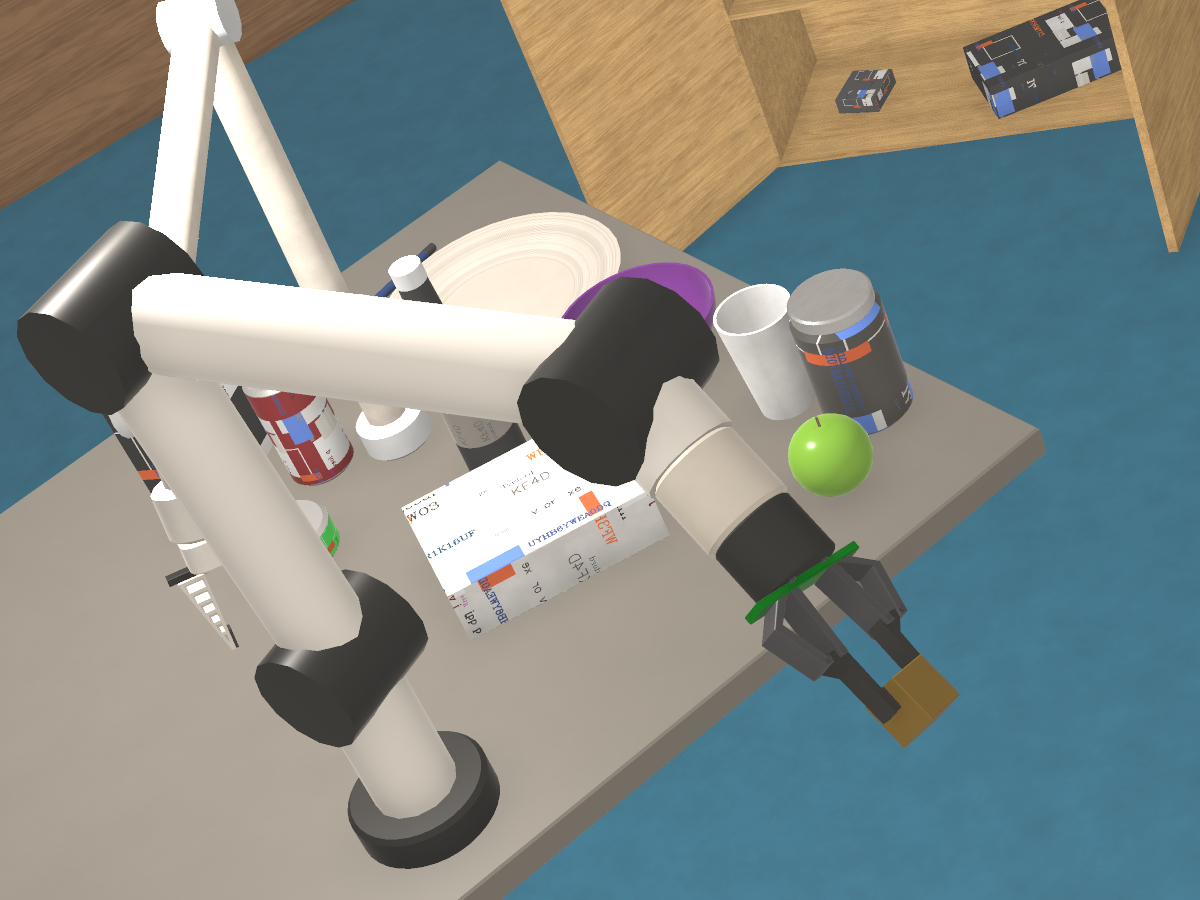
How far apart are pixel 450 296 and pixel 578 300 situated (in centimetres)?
22.5

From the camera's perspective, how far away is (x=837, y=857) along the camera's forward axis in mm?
2835

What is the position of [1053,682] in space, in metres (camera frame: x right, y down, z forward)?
(0.538, 0.276, 2.924)

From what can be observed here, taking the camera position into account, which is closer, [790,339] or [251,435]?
[251,435]

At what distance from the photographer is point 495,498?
2.17 metres

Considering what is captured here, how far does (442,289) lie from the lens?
8.378 ft

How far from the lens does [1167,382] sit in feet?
10.69

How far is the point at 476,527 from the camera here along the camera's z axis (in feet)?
7.05

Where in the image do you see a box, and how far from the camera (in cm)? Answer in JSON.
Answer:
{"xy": [526, 534], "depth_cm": 211.7}

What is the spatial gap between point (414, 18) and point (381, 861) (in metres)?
3.13

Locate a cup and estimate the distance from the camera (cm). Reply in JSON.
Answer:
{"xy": [765, 349], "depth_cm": 214.6}

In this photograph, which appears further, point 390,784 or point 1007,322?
point 1007,322

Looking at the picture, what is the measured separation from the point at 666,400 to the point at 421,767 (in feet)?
1.65

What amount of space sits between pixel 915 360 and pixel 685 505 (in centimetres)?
199.8

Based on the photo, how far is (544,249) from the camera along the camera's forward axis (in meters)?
2.54

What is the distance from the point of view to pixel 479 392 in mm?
1573

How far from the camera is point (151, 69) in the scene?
15.945ft

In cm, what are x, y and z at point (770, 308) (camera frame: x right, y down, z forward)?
(15.2, -12.6, 219.3)
